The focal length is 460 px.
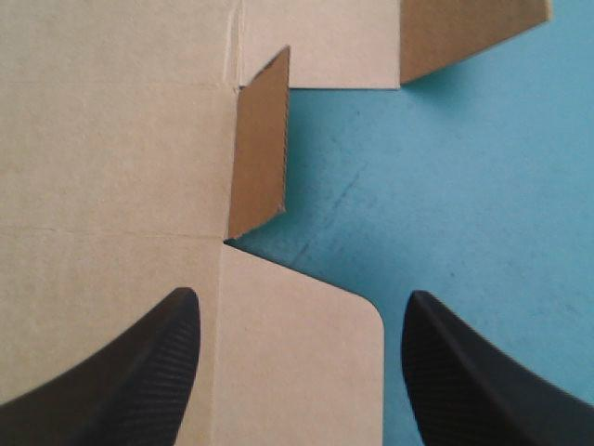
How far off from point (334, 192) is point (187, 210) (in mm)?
95

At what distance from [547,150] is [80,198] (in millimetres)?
295

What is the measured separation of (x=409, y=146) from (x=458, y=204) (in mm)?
47

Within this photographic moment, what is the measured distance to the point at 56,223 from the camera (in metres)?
0.300

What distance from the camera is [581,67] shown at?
0.284 m

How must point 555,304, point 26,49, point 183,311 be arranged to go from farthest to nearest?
point 26,49 → point 555,304 → point 183,311

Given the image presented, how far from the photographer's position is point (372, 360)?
0.274 meters

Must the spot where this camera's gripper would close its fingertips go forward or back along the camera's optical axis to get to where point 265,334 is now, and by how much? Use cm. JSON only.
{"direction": "forward", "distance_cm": 15.8}

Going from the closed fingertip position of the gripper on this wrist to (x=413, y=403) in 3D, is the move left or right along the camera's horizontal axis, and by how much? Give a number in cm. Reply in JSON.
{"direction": "right", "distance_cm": 2.7}

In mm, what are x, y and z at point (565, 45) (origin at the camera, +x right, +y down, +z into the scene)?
(167, -97, 287)

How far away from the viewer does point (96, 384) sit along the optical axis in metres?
0.075

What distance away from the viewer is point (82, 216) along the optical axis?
299 millimetres

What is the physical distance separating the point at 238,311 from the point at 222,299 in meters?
0.013

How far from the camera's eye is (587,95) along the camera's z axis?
282 mm

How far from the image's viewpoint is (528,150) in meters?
0.282

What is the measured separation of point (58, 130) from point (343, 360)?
23.7cm

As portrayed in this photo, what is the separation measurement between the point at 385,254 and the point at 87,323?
0.192 m

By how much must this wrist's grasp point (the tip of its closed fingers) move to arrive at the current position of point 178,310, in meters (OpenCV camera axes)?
(-0.028, -0.008, -0.019)

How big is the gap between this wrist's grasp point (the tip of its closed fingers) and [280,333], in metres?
0.165

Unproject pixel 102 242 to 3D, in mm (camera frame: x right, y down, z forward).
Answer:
(-124, 27, 296)

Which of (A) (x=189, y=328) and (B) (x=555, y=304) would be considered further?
(B) (x=555, y=304)

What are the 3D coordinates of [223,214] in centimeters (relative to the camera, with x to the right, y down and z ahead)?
(-4.6, 0.8, 29.2)

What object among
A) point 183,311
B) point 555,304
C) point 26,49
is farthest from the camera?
point 26,49

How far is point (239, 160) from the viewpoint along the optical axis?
284mm

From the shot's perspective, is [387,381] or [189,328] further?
[387,381]

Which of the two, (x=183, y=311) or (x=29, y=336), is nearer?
(x=183, y=311)

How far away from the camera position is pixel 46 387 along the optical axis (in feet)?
0.243
